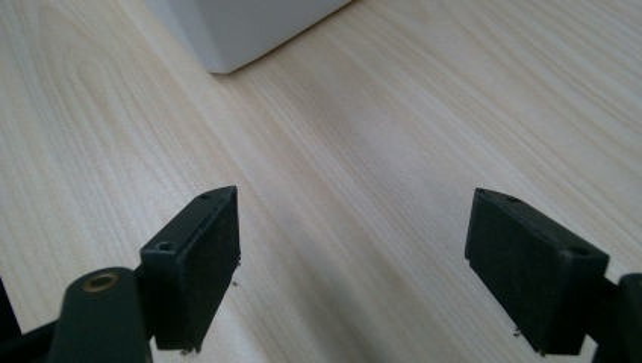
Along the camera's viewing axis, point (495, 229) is 3.4 inches out.
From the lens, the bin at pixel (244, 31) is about 5.9 inches away.
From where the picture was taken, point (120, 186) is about 6.0 inches away.
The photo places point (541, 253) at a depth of 2.7 inches.
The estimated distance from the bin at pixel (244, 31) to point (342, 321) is 5.2 inches.
